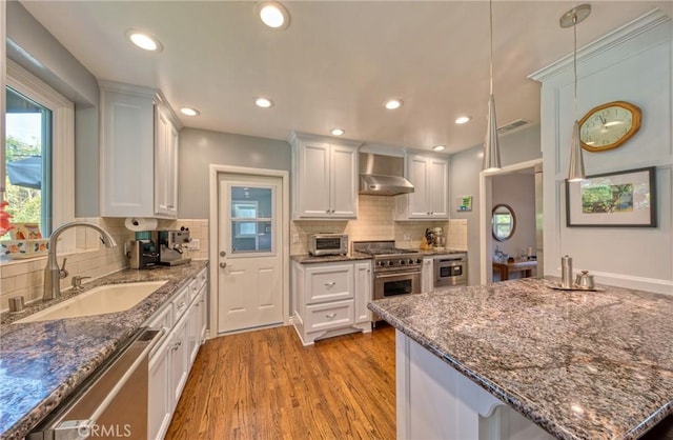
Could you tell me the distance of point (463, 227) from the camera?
3.64m

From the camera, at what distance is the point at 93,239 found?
1841 millimetres

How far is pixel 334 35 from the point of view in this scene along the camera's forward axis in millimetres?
1425

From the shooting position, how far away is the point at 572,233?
1.66 meters

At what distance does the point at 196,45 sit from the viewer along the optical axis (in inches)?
59.4

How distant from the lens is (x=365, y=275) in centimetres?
299

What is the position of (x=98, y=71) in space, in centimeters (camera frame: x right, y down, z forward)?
(-169, -106, 175)

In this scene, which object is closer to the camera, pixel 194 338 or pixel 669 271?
pixel 669 271

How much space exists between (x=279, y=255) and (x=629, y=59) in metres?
3.30

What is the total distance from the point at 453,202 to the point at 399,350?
3192 millimetres

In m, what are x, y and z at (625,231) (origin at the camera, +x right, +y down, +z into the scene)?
(1.70, 0.07, 1.45)

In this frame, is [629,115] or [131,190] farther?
[131,190]

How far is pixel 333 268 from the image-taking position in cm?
285

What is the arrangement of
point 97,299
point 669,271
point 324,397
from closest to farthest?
point 669,271 < point 97,299 < point 324,397

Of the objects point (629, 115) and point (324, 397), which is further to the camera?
point (324, 397)

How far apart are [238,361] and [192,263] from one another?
1065 millimetres

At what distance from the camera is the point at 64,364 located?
2.46ft

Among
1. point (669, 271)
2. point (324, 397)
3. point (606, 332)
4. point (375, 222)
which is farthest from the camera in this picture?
point (375, 222)

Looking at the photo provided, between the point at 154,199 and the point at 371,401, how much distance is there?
235cm

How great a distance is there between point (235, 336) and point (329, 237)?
5.27 ft

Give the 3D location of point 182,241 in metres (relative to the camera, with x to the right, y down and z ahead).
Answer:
(-1.57, 0.22, 2.50)

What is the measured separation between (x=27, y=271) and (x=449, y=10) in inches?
101

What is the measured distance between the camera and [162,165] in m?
2.18
